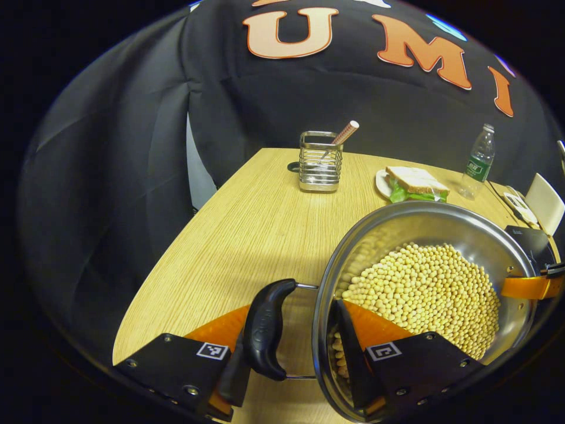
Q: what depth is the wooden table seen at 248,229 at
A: 9.4in.
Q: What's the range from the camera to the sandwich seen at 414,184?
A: 8.8in.
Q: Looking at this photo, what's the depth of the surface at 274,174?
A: 15.2in.
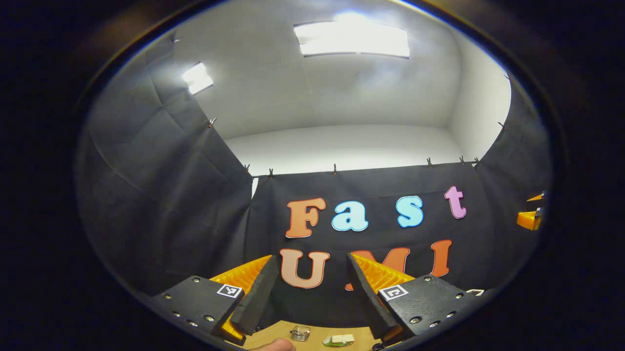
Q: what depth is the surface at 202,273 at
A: 18.6in.
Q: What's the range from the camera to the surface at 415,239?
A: 29.0in.
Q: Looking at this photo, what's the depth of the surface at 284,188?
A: 43.1in.
